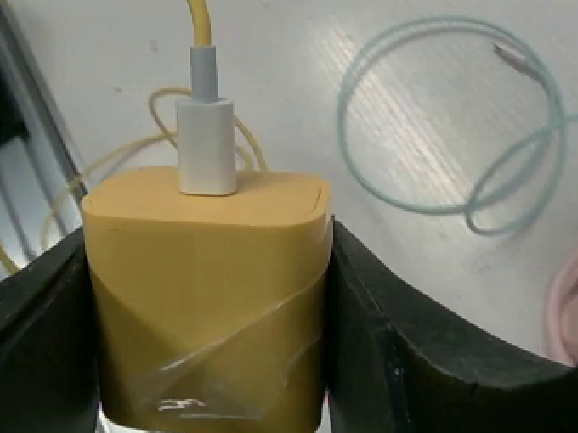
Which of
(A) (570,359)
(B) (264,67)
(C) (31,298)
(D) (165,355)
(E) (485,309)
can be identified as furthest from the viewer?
(B) (264,67)

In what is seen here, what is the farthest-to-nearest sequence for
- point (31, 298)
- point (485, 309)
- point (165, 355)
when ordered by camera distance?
1. point (485, 309)
2. point (165, 355)
3. point (31, 298)

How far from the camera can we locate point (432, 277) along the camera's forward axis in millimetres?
382

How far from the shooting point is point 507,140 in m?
0.39

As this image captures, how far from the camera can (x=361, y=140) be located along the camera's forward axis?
1.344ft

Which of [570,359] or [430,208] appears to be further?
[430,208]

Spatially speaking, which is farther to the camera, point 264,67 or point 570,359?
point 264,67

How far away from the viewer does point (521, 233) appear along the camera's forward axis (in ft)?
1.24

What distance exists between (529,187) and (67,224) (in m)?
0.29

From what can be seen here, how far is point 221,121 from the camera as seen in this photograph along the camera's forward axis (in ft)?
0.38

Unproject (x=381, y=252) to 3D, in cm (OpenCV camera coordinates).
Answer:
(5.2, 2.0, 39.1)

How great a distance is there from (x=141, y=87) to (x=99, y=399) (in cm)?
35.7

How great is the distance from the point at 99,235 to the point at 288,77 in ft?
1.10

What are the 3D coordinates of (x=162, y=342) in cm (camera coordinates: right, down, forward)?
(-2.2, 2.1, 11.5)

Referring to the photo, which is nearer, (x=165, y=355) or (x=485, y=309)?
(x=165, y=355)

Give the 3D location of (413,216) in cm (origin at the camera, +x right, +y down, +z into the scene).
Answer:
(7.1, -0.1, 39.2)

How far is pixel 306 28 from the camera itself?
43.6 cm

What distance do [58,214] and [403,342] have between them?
400mm

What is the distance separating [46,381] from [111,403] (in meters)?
0.03

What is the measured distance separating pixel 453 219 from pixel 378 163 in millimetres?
54

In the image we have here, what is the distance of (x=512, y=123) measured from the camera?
39.2 cm

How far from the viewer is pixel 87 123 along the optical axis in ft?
1.50

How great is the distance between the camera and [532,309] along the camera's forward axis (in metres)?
0.37
